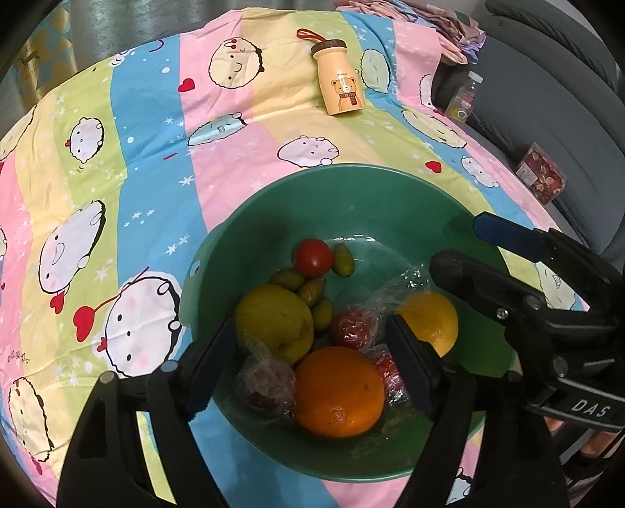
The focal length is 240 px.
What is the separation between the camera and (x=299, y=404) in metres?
0.116

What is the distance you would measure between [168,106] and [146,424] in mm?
413

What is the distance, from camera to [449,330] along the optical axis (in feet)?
0.464

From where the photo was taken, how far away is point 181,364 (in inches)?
2.82

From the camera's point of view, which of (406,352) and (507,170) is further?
(507,170)

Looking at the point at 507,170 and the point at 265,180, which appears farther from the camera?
the point at 507,170

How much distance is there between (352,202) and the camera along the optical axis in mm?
196

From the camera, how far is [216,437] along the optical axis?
0.134 metres

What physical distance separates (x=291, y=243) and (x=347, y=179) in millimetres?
71

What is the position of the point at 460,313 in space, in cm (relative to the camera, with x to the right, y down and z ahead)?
(12.4, 4.9, 17.0)

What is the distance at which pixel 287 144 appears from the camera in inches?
11.95

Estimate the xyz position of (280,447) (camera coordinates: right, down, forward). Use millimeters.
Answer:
(-16, 94, 89)

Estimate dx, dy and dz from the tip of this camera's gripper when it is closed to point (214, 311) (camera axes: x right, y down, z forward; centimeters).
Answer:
(-5.8, -0.2, 0.0)

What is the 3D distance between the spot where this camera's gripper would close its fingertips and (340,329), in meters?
0.038

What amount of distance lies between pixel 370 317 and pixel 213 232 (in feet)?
0.389

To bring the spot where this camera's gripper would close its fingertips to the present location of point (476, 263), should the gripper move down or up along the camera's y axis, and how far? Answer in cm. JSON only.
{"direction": "up", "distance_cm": 3.1}

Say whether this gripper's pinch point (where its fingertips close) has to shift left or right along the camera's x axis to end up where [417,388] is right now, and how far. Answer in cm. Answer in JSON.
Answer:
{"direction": "right", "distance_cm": 3.7}

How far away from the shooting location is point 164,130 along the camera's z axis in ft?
0.973

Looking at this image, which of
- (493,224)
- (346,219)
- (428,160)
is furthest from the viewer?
(428,160)

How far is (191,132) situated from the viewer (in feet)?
1.060

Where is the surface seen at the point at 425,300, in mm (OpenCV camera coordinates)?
(78, 31, 152)

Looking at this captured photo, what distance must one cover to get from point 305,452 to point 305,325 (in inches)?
3.09

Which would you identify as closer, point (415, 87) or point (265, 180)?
point (265, 180)

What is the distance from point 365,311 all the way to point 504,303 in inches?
3.99

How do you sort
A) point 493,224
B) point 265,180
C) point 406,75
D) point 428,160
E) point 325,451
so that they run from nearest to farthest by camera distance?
point 325,451
point 493,224
point 265,180
point 428,160
point 406,75

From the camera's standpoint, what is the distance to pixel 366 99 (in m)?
0.423

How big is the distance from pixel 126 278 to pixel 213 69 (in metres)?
0.323
